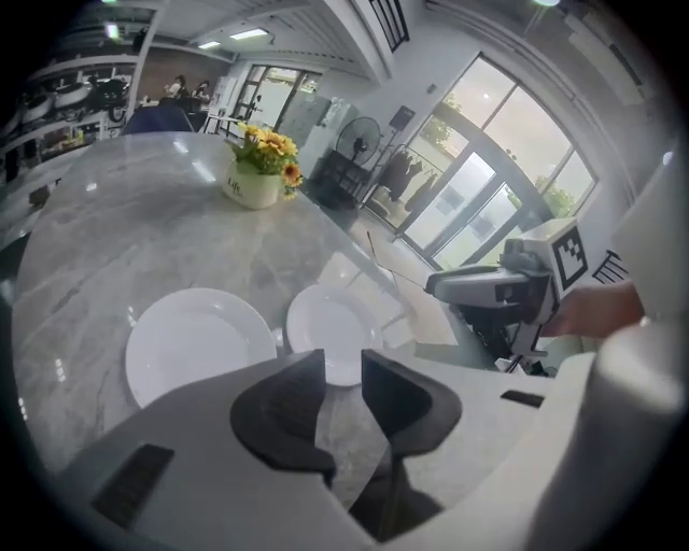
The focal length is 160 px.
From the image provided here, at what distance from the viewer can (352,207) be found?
10.037 feet

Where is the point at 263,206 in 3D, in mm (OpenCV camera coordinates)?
(-170, -137, 317)

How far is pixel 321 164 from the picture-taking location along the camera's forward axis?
2.91 meters

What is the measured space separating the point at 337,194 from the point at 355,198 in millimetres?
378

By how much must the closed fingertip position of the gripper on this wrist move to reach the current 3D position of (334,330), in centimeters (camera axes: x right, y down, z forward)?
(-1.8, 3.7, 11.5)

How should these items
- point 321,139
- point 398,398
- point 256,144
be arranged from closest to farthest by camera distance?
1. point 398,398
2. point 256,144
3. point 321,139

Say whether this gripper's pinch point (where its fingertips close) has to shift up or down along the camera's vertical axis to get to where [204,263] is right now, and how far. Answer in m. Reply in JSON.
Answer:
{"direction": "up", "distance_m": 0.062}

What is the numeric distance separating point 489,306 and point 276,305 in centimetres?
25.1

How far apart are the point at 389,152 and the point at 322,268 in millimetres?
3233

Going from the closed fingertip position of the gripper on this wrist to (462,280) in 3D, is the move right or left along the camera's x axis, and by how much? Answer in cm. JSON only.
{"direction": "right", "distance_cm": 11.5}

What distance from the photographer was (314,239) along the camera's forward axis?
1.150 ft

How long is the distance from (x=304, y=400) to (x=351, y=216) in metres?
2.88

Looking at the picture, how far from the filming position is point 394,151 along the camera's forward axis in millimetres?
2509

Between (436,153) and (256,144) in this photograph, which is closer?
(256,144)

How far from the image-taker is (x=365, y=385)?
0.301 feet

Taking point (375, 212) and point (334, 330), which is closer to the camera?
point (334, 330)

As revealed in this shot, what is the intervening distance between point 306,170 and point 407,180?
2049mm

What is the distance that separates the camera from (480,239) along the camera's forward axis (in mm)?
2567

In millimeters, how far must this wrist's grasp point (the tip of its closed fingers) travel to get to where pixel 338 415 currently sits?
123

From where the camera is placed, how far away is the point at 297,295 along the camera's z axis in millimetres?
225

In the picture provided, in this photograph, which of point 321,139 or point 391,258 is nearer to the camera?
point 391,258

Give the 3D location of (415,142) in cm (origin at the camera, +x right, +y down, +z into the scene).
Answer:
(137.8, -237.7, 240.6)

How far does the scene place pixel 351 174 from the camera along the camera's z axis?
2822 mm

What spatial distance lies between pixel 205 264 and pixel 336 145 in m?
3.47

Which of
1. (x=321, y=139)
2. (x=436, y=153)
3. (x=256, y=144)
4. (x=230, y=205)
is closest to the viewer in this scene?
(x=256, y=144)

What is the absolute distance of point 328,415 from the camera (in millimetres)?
143

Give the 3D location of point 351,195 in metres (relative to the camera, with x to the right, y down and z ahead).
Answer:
(0.197, -1.454, 2.999)
